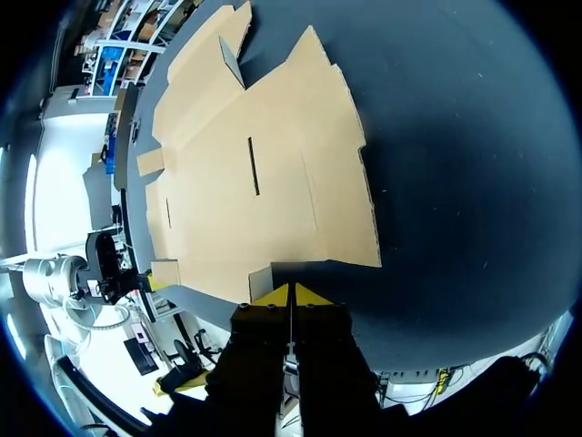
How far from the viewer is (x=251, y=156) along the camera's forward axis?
13.1cm

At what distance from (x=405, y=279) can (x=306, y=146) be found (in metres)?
0.09

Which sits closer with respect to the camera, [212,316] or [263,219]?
[263,219]

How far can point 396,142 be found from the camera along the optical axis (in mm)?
78

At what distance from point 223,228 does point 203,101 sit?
141mm

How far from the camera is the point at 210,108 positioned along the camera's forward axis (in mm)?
157

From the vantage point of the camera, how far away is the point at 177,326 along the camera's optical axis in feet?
8.15

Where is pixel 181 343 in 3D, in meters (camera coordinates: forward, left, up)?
(1.709, 1.391, -1.551)

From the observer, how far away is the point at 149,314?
909 mm

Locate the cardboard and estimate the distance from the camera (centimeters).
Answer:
(265, 182), 12.6 centimeters

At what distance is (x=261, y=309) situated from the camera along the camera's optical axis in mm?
77

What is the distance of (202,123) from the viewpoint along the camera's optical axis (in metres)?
0.17

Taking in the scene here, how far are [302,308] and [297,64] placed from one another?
5.68 inches

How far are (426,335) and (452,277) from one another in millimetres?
39

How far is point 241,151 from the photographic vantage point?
0.446 ft

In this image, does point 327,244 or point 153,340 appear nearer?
point 327,244

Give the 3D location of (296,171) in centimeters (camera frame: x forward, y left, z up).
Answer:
(11.1, -0.2, 2.8)

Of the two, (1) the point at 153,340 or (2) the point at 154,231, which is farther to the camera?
(1) the point at 153,340
